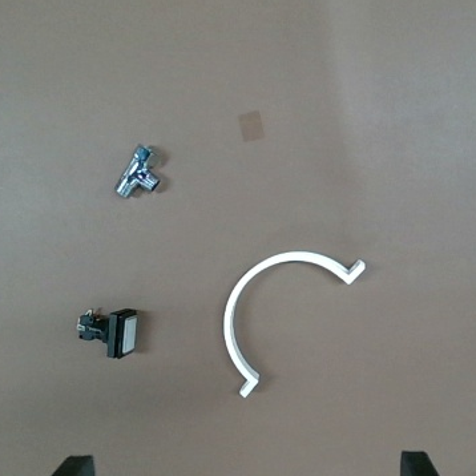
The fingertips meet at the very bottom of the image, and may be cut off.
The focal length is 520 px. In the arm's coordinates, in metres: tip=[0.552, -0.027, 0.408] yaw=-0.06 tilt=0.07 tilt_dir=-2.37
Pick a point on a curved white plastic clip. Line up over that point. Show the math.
Curved white plastic clip: pixel (289, 257)
Spot straight below the gripper: (291, 274)
Gap right in the image: about -0.001 m
Gap up in the image: about 0.021 m
Image right, in the arm's axes = (cos(yaw), sin(yaw)) = (cos(-0.06), sin(-0.06)) = (0.998, -0.060)
Image up, in the arm's axes = (-sin(yaw), cos(yaw)) = (0.060, 0.998)
Move = gap right * image right + gap up * image up = -0.001 * (0.998, -0.060) + 0.021 * (0.060, 0.998) = (0.000, 0.021) m
Target = tip + move = (0.552, -0.027) + (0.000, 0.021) = (0.552, -0.006) m
Distance to move = sqrt(0.000^2 + 0.021^2) = 0.021 m
Lined up before moving (within 0.02 m)? 0.021 >= 0.02, so no
